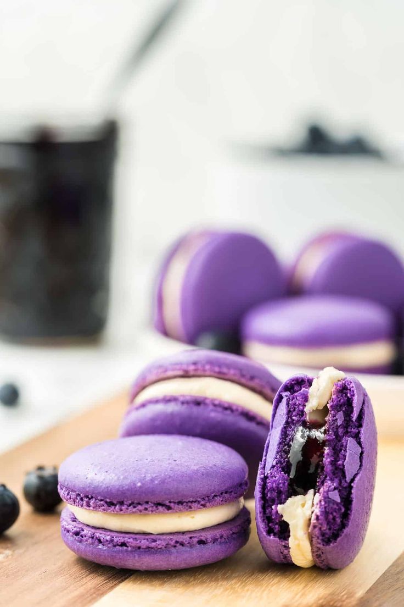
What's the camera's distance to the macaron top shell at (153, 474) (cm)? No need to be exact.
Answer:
Roughly 31 centimetres.
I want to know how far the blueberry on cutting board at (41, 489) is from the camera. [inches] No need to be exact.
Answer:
Approximately 14 inches.
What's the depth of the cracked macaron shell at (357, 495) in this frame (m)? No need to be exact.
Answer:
Depth: 0.30 metres.
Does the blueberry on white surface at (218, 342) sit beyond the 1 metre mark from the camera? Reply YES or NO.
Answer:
NO.
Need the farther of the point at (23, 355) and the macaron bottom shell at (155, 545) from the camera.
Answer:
It would be the point at (23, 355).
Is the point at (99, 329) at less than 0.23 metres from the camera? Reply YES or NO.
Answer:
NO.
